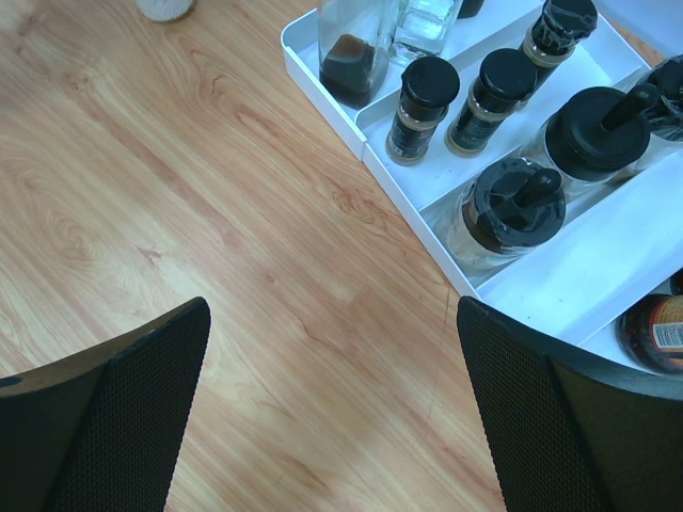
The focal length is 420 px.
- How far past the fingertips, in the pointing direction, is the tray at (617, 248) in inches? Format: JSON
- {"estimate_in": 6.6}
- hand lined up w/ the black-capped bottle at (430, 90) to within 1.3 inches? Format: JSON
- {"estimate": false}
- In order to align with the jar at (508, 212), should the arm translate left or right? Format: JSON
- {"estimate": "right"}
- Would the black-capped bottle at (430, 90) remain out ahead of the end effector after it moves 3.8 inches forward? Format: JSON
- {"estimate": true}
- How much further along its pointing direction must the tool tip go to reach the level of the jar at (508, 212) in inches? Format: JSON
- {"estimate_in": 4.4}
